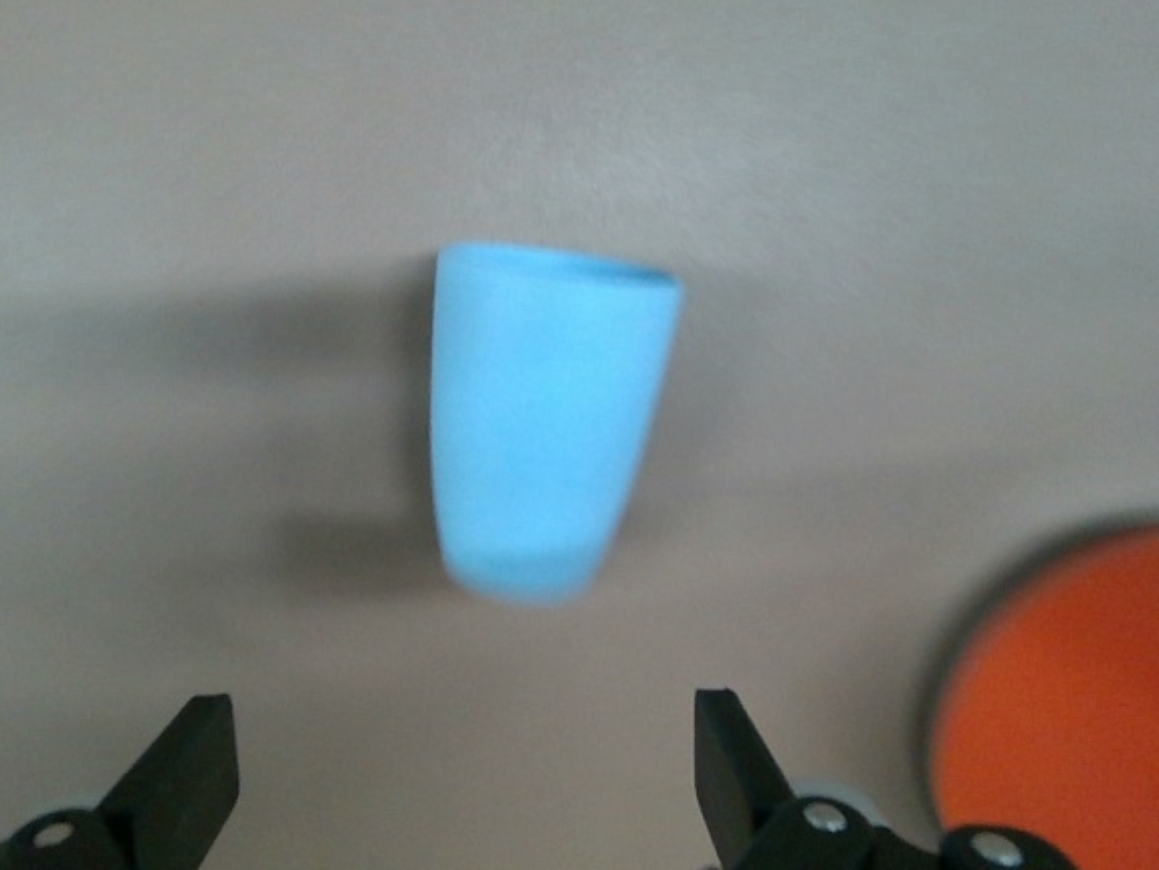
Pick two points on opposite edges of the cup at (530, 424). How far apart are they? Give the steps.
Actual span: about 7.3 cm
Opposite edges: (432, 408), (645, 443)
Span in the image = sqrt((645 - 432)^2 + (443 - 408)^2) = 216 px
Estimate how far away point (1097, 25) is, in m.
0.258
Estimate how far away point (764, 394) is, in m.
0.283
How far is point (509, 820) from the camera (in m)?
0.318
